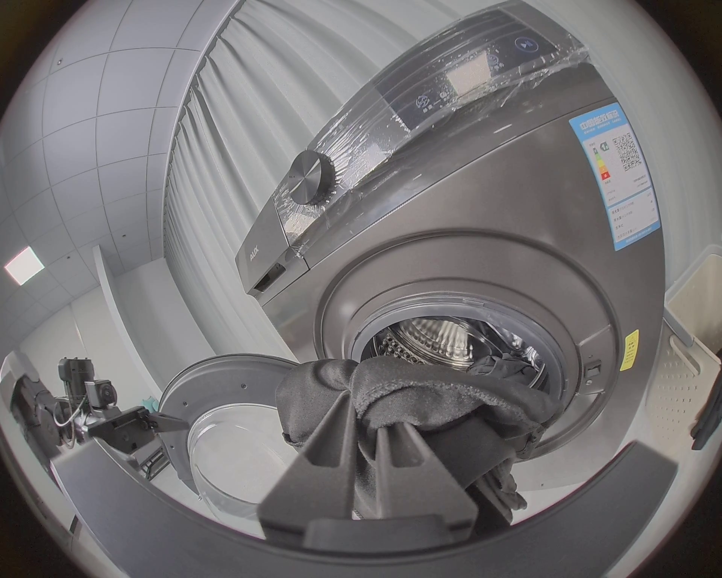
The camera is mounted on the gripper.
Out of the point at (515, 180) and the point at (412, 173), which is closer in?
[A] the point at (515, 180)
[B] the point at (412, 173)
[A]
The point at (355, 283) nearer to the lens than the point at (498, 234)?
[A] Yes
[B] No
[B]
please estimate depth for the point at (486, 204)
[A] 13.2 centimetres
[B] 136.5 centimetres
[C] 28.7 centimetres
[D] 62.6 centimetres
[A]
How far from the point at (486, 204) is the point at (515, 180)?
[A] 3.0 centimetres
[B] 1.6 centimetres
[A]
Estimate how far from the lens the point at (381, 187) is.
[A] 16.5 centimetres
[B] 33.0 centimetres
[A]
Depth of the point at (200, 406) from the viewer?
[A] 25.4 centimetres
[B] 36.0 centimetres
[A]
